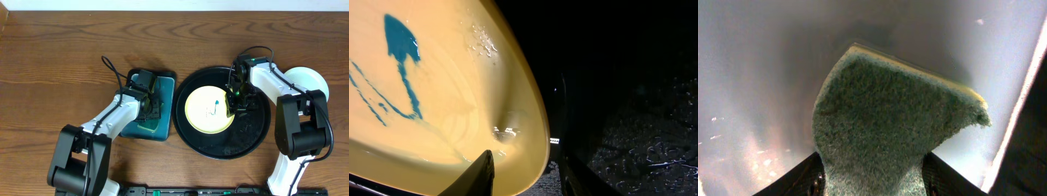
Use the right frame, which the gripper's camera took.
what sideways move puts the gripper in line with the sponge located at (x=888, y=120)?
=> 0.8 cm to the right.
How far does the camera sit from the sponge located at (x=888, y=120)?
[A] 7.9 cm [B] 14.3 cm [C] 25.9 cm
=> A
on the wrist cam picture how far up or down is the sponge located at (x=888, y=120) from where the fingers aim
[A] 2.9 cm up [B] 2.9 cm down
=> A
